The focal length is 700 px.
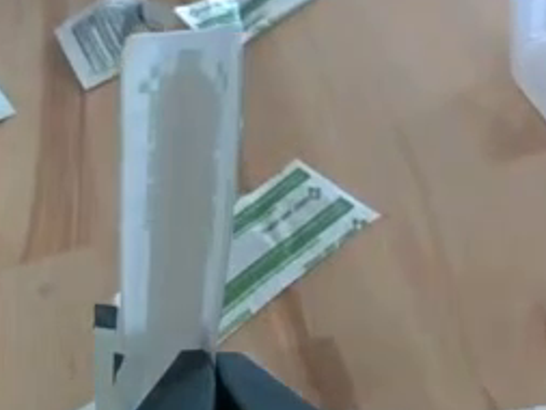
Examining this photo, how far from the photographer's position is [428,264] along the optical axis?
23.2cm

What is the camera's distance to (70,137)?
297 millimetres

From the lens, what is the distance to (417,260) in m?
0.23

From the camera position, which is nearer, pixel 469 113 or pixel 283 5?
pixel 469 113

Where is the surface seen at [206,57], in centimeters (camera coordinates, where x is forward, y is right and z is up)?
(11.4, -1.1, 2.3)

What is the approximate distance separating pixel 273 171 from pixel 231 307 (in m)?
0.06

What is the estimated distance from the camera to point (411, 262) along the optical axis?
0.766ft

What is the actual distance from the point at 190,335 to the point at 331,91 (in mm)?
192

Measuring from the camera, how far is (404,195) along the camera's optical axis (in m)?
0.25

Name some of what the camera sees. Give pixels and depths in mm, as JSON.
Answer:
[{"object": "long pale strip packet", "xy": [180, 188], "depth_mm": 115}]

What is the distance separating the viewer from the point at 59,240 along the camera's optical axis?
0.851ft

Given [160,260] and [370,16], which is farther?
[370,16]

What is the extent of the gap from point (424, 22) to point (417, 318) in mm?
143

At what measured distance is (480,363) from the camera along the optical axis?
20.8cm

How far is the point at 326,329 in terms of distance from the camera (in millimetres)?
221

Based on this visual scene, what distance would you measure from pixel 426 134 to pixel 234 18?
113 mm

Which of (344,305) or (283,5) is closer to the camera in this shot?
(344,305)

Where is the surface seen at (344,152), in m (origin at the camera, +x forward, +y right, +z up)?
(0.269, 0.025, 0.019)
